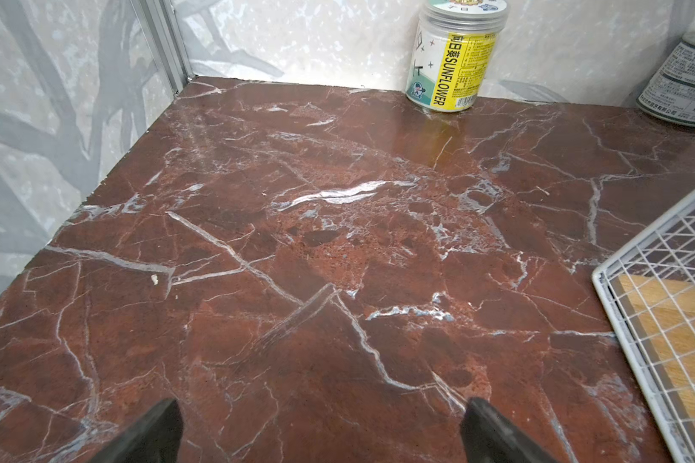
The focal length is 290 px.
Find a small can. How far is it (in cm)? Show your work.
Location: (460, 27)
Edge pixels: (413, 42), (489, 57)
Size in the image = sqrt((489 - 413)^2 + (57 - 42)^2) = 77 px
Real size ≈ 7.8 cm
Depth = focal length * real size / size in the image = 290 * 7.8 / 77 = 29.4 cm
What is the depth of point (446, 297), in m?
0.192
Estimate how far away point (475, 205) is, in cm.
24.2
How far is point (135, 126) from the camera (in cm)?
35.9
